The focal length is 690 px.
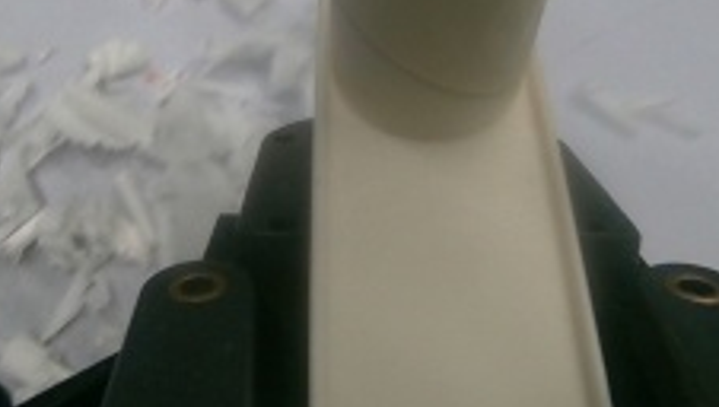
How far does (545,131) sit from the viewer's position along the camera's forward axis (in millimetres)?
91

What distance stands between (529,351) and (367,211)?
0.024 m

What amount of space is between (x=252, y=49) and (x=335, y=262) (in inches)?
6.32

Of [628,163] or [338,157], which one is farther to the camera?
[628,163]

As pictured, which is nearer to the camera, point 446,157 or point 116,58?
point 446,157

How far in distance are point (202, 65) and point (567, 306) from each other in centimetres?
16.7

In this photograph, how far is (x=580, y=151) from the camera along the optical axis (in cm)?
23.9

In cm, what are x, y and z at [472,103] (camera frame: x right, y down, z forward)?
(1.5, -1.3, 9.2)

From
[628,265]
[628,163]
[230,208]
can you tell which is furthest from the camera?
[628,163]

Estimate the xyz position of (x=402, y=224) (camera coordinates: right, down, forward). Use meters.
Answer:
(0.005, 0.002, 0.082)

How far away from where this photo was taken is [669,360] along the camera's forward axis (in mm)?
65

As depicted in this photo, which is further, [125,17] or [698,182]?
[698,182]

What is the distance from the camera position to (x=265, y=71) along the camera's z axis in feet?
0.724

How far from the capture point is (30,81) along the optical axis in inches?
7.70

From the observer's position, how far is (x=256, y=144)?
203 mm

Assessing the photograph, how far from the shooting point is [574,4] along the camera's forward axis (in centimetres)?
28.5

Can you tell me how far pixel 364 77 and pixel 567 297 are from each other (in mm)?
38

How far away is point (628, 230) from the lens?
0.086m

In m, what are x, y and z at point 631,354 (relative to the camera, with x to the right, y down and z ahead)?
(0.029, 0.016, 0.074)

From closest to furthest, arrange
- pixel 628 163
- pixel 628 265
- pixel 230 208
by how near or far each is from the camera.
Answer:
pixel 628 265 < pixel 230 208 < pixel 628 163

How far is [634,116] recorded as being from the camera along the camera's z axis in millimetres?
256

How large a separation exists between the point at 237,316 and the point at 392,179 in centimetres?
2.8

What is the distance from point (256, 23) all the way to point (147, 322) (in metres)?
0.180
